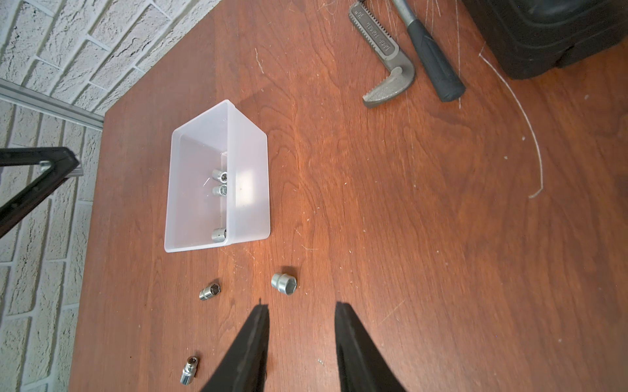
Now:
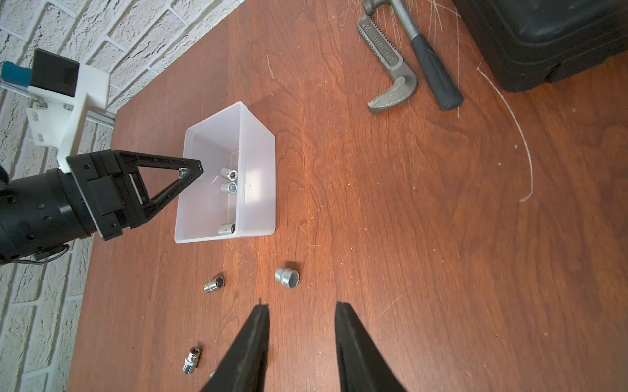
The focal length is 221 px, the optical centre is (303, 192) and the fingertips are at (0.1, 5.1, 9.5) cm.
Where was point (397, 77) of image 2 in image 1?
[394, 67]
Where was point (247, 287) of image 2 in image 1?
[243, 294]
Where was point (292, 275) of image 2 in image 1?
[289, 281]
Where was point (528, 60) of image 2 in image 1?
[537, 43]
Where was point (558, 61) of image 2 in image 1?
[571, 43]
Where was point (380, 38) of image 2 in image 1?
[374, 26]
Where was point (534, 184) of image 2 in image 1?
[544, 179]
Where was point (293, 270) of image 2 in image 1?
[290, 276]
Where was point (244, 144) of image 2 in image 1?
[233, 145]
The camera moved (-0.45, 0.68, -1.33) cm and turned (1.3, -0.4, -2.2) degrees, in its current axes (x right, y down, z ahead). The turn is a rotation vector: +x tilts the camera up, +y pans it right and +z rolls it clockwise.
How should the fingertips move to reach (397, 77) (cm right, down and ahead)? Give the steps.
In image 1: (394, 67)
Lens distortion: small
Corrected for the turn = (394, 67) rotated by (-1.3, 0.4, 2.2) degrees = (399, 77)
Disparity in x = 399 - 397 = 2 px, too small to triangulate
Depth by eye ~ 22.0 cm
Right of the camera ~ 9.4 cm
Down from the camera ~ -10.7 cm
From the fingertips = (right, down, depth) - fingertips = (9.4, -10.7, 22.0) - (0.1, 5.1, 9.5) = (9.3, -15.8, 12.5) cm
If I closed now, would that point be between the fingertips? no
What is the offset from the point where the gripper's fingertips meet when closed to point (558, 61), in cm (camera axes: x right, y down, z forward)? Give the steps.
In image 1: (571, 43)
Lens distortion: small
Corrected for the turn = (571, 43) rotated by (-1.3, 0.4, 2.2) degrees = (576, 59)
Disparity in x = 576 - 558 = 18 px
Pixels from centre = 576 - 303 = 273 px
Depth = (focal length * move right - pixels from centre * move ahead) / disparity = (221 * (-0.45) - 273 * (-1.33)) / 18 = (-99.45 - (-363.09)) / 18 = 263.64 / 18 = 14.6 cm
Right of the camera ~ 17.0 cm
Down from the camera ~ -8.1 cm
From the fingertips = (right, down, depth) - fingertips = (17.0, -8.1, 14.6) - (0.1, 5.1, 9.5) = (16.9, -13.2, 5.1) cm
If I closed now, would that point be between the fingertips? no
